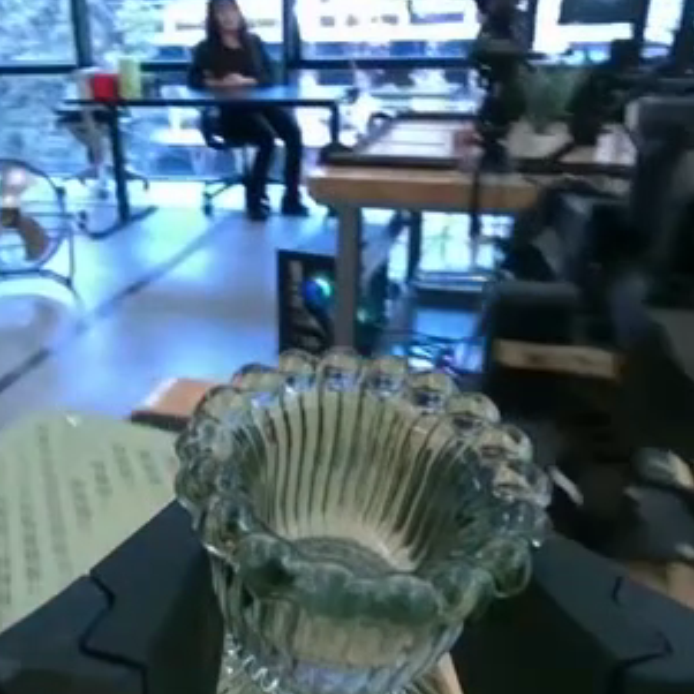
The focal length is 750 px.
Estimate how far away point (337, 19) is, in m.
4.27
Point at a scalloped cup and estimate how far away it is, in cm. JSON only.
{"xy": [360, 485], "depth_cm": 9.0}
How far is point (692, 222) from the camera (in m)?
0.29
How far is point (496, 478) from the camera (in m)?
0.08
